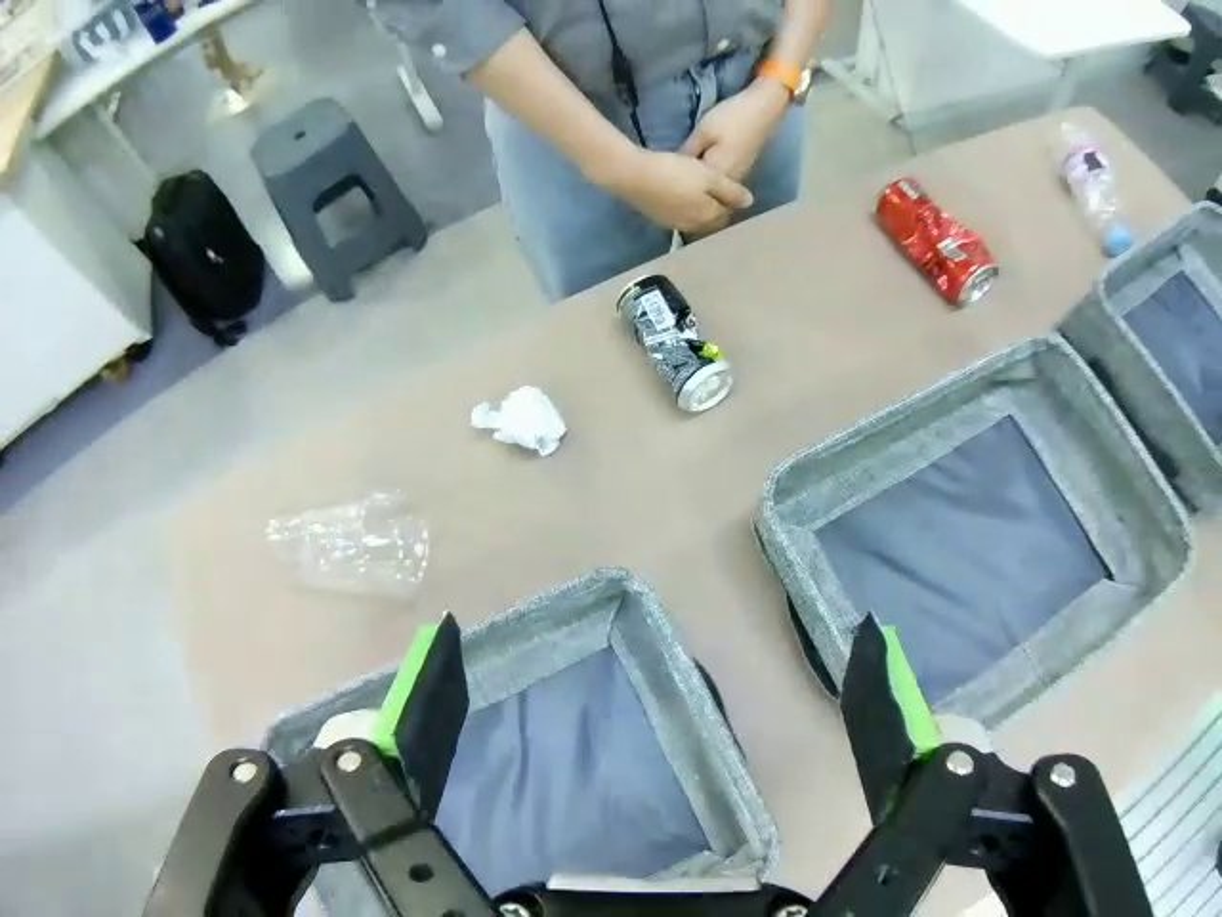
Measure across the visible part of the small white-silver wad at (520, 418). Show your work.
Real span: about 5.1 cm
Endpoints: (506, 444), (537, 389)
Apparent span = sqrt((537 - 506)^2 + (444 - 389)^2) = 63 px
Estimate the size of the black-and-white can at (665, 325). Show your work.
Real span: about 11.9 cm
Endpoints: (637, 279), (716, 406)
Apparent span = sqrt((716 - 637)^2 + (406 - 279)^2) = 150 px
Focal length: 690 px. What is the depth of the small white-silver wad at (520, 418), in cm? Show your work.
Distance = focal length * real span / apparent span = 690 * 5.1 / 63 = 55.9 cm
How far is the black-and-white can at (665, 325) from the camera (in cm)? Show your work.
Distance = focal length * real span / apparent span = 690 * 11.9 / 150 = 54.7 cm
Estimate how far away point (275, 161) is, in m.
1.495
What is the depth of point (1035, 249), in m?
0.586
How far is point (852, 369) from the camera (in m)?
0.552
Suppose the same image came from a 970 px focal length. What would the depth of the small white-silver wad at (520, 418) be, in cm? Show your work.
Distance = focal length * real span / apparent span = 970 * 5.1 / 63 = 78.5 cm
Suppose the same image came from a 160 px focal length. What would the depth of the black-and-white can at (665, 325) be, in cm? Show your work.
Distance = focal length * real span / apparent span = 160 * 11.9 / 150 = 12.7 cm
